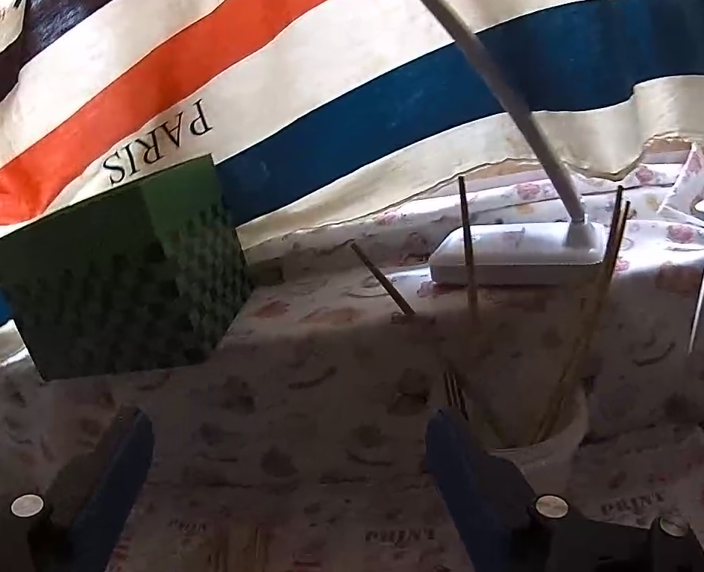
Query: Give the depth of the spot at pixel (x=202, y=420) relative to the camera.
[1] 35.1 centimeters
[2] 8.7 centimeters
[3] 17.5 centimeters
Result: [1] 35.1 centimeters
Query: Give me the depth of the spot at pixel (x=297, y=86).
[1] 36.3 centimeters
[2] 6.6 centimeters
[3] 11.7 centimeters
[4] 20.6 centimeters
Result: [1] 36.3 centimeters
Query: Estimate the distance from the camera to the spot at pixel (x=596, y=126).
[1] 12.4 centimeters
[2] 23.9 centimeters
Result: [2] 23.9 centimeters
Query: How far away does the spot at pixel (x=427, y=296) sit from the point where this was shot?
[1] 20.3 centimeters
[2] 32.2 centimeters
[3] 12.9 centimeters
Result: [2] 32.2 centimeters
